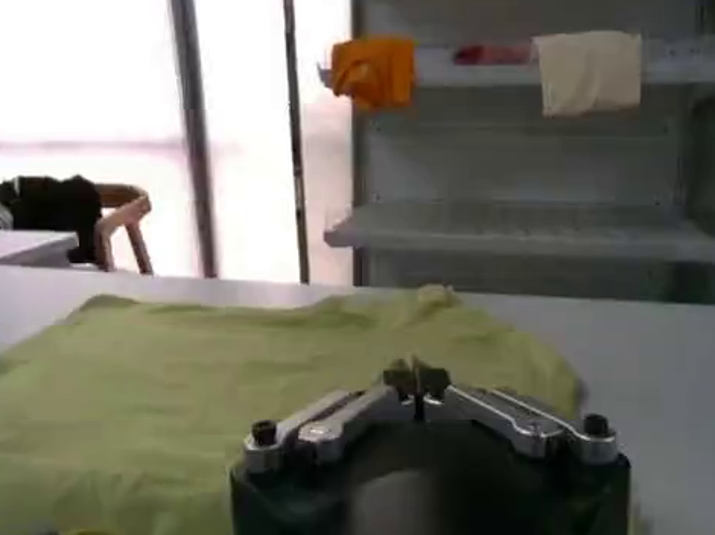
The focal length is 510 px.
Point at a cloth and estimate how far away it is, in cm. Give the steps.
Location: (589, 63)
Edge pixels: (540, 75), (641, 70)
Apparent span = √((641 − 540)² + (75 − 70)²) = 101 px
Real span ≈ 19.3 cm
Depth = focal length × real span ÷ apparent span = 510 × 19.3 ÷ 101 = 97.5 cm
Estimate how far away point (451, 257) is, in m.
1.515
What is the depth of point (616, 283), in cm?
144.6
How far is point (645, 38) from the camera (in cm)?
130.6
